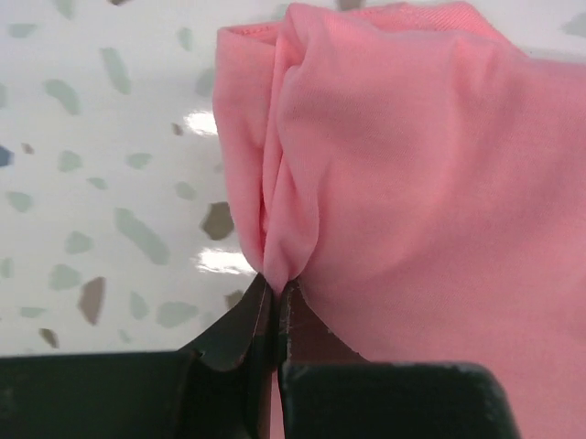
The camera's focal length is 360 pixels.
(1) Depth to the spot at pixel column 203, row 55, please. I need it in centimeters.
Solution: It's about 14.0 centimeters away.
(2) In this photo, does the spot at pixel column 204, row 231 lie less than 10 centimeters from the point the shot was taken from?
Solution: No
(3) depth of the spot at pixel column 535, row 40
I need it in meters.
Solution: Depth: 0.123 meters.
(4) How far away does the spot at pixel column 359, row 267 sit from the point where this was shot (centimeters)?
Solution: 13.8 centimeters or so.
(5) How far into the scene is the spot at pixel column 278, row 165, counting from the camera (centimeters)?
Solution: Maybe 13.8 centimeters.
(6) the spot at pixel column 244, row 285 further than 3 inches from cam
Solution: Yes
